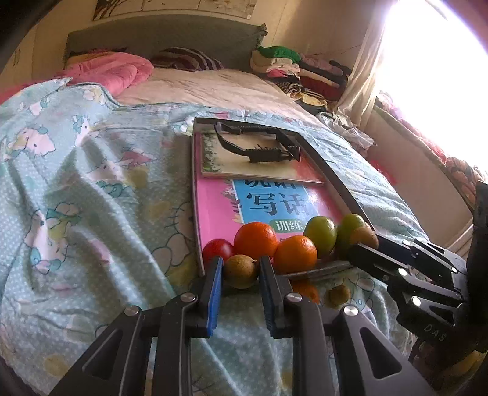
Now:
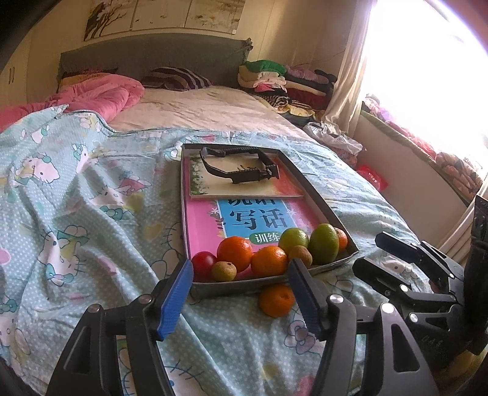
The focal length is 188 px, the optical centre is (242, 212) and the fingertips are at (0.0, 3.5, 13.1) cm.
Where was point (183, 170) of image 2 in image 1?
[195, 145]
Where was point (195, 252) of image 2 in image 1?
[208, 238]
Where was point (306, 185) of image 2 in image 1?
[327, 171]
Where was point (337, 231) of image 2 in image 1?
[364, 224]
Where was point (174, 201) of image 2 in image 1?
[183, 177]
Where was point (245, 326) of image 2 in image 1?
[265, 330]
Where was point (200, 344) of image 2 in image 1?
[211, 353]
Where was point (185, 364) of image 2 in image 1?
[193, 375]
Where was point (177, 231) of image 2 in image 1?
[185, 213]
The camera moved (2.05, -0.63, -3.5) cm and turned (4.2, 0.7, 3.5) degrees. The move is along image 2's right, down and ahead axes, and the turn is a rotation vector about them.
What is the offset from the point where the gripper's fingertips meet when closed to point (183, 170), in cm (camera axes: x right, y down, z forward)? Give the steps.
In image 1: (195, 145)
Lens distortion: small
Without the rotation = (195, 145) rotated by (-4.2, -0.7, -3.5) degrees = (190, 163)
Shift in x = 190 - 183 = 7 px, too small to triangulate
Depth by eye: about 30.9 cm
Right of the camera: about -10.1 cm
Down from the camera: about -7.3 cm
Offset = (right, down, depth) - fingertips = (-10.1, -7.3, 30.9) - (0.0, 3.5, 13.1) = (-10.1, -10.8, 17.8) cm
Would closing now pinch that exact spot? no
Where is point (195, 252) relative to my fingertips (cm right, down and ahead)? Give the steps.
In image 1: (208, 238)
Lens distortion: too large to triangulate
Depth by eye: about 21.5 cm
Right of the camera: about -5.5 cm
Down from the camera: about 4.7 cm
Offset = (right, down, depth) - fingertips = (-5.5, 4.7, 21.5) - (0.0, 3.5, 13.1) = (-5.5, 1.2, 8.4) cm
Would closing now pinch that exact spot? no
